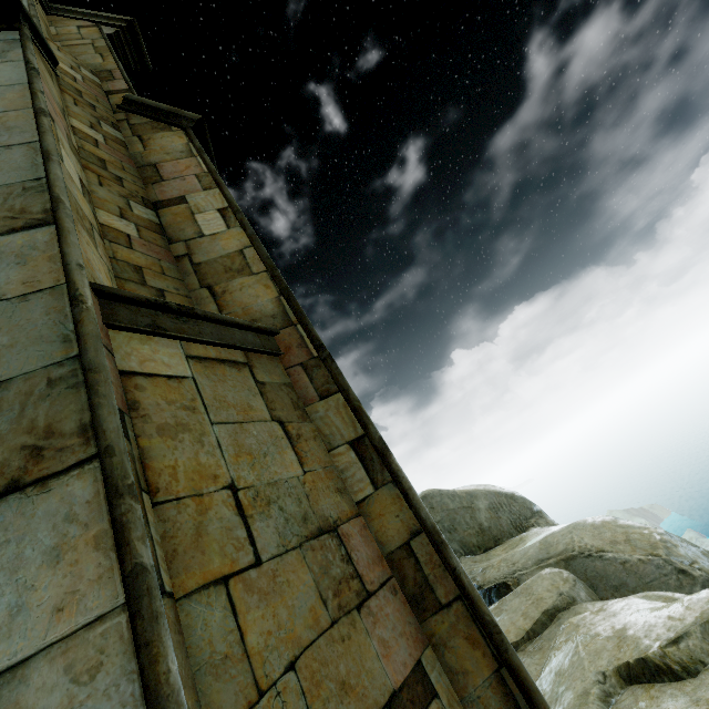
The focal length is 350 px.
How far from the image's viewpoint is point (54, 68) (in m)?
4.93

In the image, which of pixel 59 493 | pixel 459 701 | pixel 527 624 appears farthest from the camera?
pixel 527 624

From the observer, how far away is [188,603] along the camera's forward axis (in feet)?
4.76

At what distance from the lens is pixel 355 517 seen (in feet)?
8.16

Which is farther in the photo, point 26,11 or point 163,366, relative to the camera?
point 26,11

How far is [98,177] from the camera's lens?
386 centimetres

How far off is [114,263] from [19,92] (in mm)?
1696

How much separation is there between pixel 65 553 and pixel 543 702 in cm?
257

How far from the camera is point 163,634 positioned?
1146 mm

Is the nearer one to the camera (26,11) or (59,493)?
(59,493)

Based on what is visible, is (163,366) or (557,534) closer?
(163,366)

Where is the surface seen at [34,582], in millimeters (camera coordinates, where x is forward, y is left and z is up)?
(1205, 1086, -774)

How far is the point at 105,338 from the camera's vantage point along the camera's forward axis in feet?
6.57

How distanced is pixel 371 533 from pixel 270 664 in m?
1.10

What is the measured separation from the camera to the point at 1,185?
93.0 inches

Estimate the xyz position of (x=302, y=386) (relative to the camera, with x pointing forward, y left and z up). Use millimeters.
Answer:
(3096, 450, -276)

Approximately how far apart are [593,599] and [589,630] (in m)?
2.84

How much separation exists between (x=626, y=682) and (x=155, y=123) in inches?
317

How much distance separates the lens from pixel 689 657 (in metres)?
2.13

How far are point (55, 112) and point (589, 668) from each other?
675cm

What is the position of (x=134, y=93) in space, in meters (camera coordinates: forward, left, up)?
(5.88, 3.65, 4.33)

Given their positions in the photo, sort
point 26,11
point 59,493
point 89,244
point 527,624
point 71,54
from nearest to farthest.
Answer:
1. point 59,493
2. point 89,244
3. point 26,11
4. point 527,624
5. point 71,54

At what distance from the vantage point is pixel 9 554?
1.24 m
